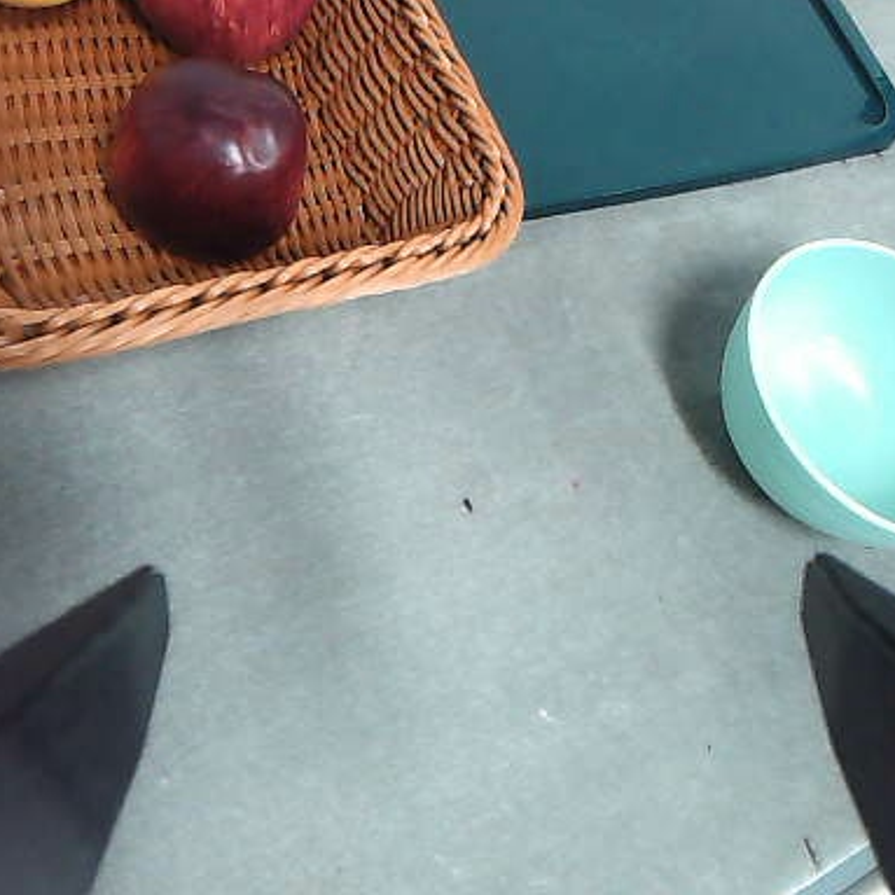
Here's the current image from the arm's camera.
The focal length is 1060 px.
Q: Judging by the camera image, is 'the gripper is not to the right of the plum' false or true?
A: False.
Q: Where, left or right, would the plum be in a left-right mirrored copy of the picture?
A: Right.
